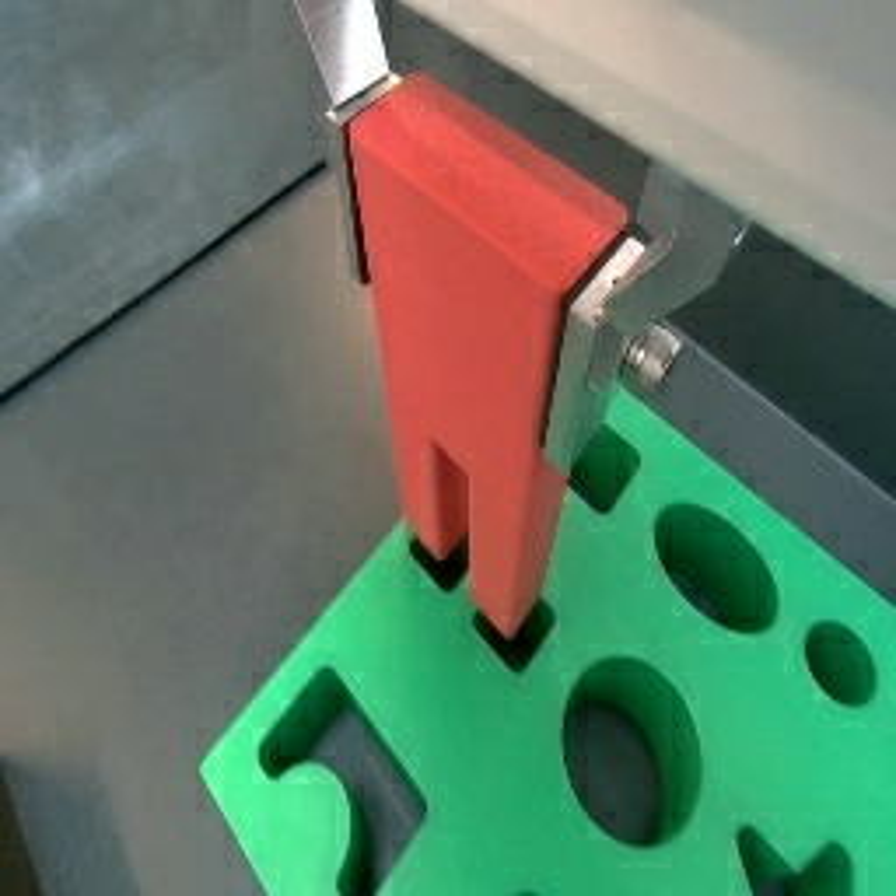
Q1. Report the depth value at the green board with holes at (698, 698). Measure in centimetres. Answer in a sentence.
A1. The depth is 21.4 centimeters.

